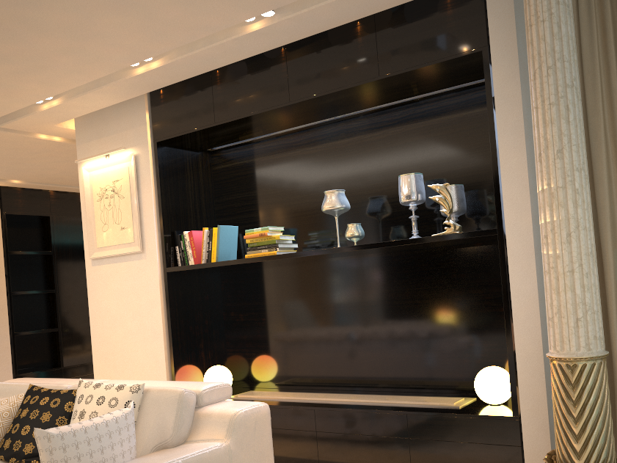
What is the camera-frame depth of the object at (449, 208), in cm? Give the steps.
Edges: (447, 183), (447, 234)
Physical span across the line of sight ≈ 28.3 cm
Apparent span = 234 − 183 = 51 px
Focal length ≈ 650 px
Depth = focal length × physical span / apparent span = 650 × 28.3 / 51 = 360.7 cm
